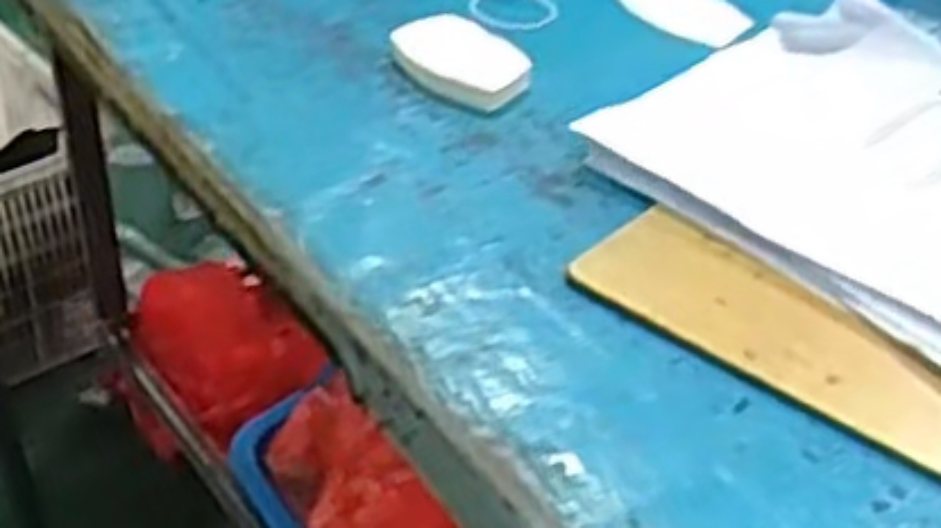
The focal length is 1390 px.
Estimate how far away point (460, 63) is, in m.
0.85
